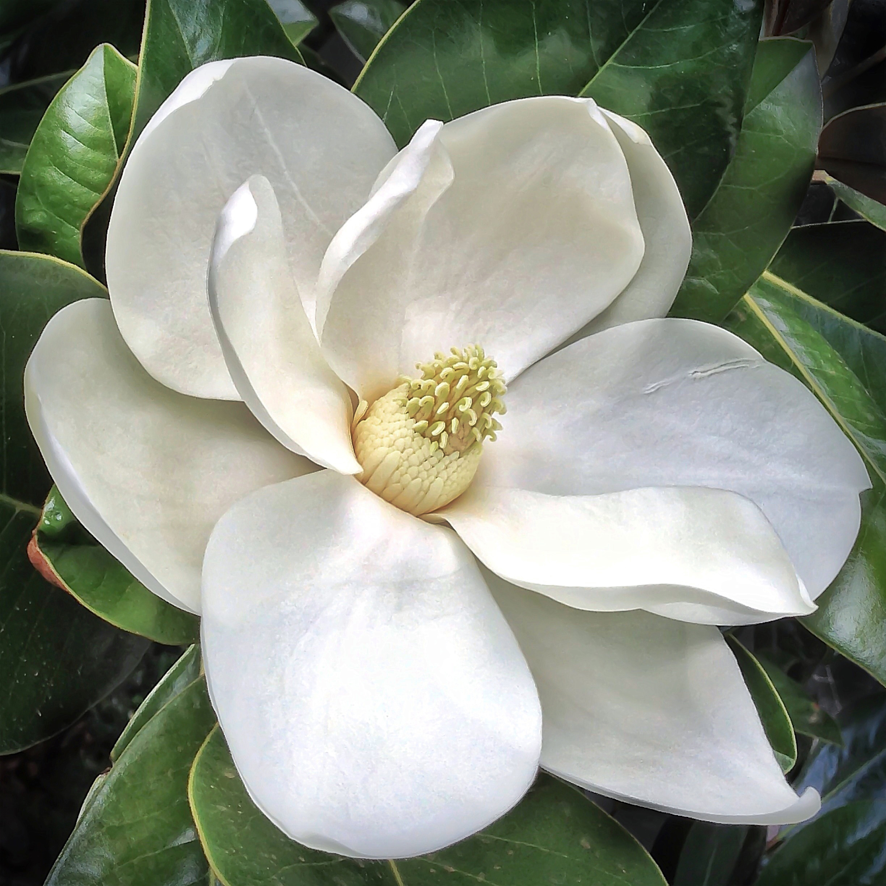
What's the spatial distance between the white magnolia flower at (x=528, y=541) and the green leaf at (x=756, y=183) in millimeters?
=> approx 126 mm
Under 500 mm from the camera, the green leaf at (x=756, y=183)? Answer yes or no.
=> Yes
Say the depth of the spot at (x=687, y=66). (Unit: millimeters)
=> 338 mm from the camera.
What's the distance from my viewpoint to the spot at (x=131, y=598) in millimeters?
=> 307 mm, roughly.
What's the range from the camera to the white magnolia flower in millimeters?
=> Looks like 309 mm.
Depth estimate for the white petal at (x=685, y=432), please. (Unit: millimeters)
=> 324 mm from the camera.
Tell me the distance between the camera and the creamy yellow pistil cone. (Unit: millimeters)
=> The depth is 314 mm.
